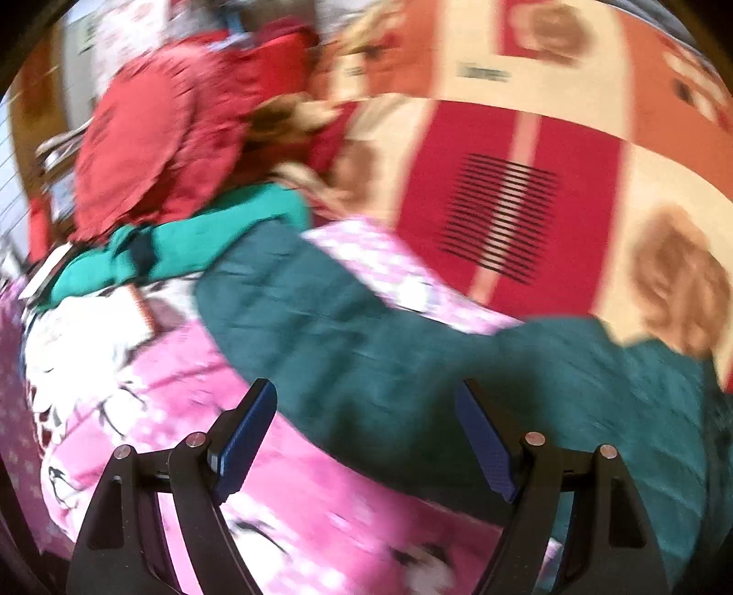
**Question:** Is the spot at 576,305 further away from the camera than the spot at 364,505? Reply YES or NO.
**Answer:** YES.

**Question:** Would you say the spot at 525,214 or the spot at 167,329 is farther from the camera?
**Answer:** The spot at 525,214.

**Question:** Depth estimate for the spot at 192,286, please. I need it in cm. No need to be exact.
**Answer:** Approximately 23 centimetres.

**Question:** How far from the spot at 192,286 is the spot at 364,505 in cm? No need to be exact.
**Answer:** Approximately 24 centimetres.

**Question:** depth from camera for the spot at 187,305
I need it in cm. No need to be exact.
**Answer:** Approximately 23 centimetres.

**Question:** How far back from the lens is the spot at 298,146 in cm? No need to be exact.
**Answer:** Approximately 35 centimetres.

